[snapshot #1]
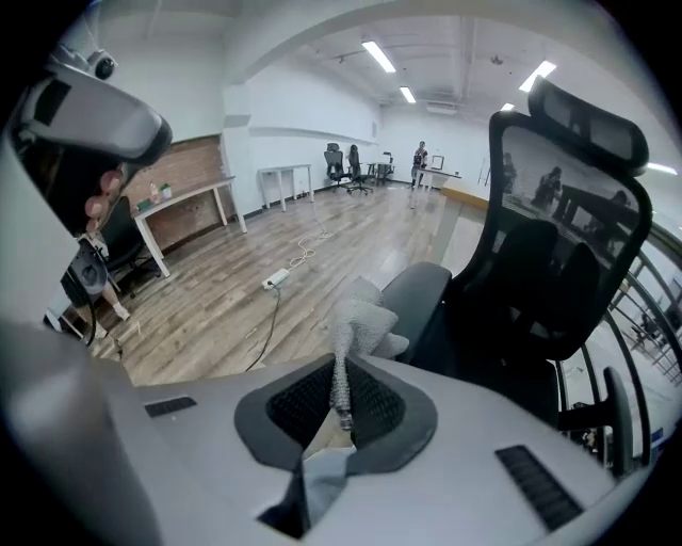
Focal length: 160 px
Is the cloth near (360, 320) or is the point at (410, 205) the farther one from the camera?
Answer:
point at (410, 205)
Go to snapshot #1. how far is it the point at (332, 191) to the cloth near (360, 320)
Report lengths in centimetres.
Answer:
433
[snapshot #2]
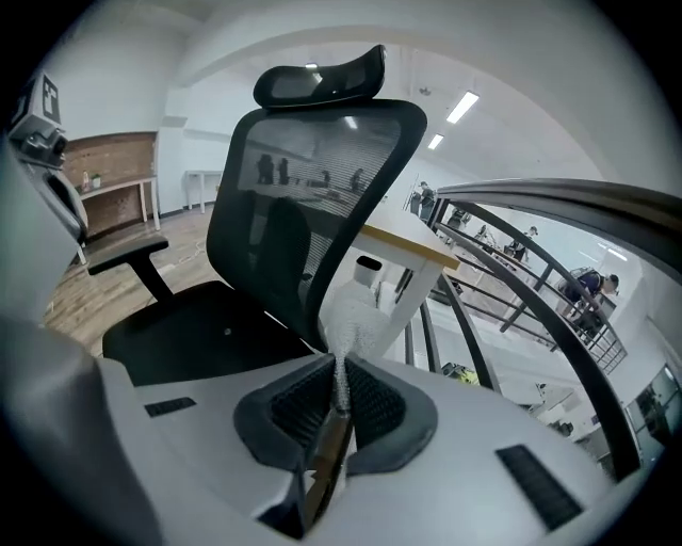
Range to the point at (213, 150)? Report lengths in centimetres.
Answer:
208
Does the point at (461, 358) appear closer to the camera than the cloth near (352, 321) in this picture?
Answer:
no
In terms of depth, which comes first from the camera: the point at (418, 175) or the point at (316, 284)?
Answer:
point at (316, 284)
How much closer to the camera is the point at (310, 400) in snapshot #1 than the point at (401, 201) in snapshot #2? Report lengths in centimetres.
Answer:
477
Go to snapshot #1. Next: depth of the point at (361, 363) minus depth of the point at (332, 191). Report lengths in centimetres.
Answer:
-376
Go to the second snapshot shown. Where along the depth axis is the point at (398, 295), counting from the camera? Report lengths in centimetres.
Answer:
129
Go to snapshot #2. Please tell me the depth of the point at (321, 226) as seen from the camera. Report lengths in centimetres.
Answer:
27
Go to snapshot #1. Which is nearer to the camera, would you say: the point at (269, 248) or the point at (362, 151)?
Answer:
point at (269, 248)
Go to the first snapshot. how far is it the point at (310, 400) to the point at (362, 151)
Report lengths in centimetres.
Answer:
575
